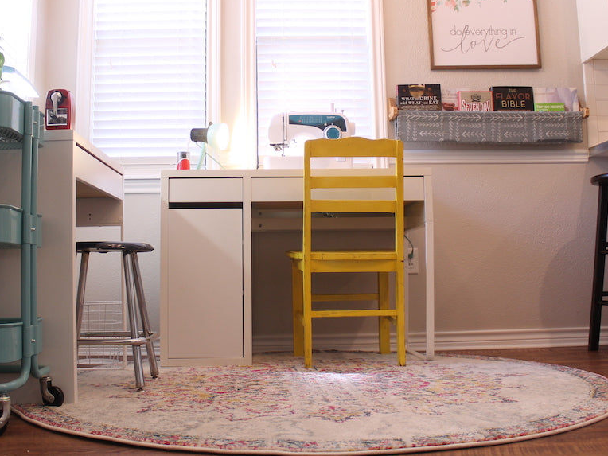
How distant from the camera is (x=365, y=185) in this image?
253cm

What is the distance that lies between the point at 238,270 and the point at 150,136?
1.07m

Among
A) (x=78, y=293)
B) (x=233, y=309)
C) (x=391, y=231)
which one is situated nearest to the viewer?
(x=78, y=293)

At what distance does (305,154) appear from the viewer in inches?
98.6

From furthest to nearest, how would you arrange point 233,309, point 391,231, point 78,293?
point 391,231
point 233,309
point 78,293

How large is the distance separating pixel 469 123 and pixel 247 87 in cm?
118

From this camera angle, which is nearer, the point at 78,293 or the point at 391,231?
the point at 78,293

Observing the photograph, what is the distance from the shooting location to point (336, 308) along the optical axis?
126 inches

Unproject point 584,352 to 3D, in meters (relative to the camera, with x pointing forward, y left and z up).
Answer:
(3.07, -1.35, -0.60)

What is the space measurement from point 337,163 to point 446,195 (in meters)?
0.70

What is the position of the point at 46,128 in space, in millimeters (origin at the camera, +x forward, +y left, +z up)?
(1996, 845, 327)

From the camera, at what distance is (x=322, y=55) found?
340cm

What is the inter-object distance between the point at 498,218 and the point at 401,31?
1.14 m

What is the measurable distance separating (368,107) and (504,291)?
1.21 m

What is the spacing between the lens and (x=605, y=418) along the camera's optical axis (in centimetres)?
170

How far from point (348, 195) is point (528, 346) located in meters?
1.34

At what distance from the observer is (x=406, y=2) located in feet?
11.1

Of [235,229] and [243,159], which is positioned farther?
[243,159]

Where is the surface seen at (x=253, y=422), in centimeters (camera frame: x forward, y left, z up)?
(164, 13, -51)

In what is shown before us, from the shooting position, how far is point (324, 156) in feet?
8.21

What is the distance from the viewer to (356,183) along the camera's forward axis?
2.52 meters

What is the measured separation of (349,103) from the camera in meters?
3.37
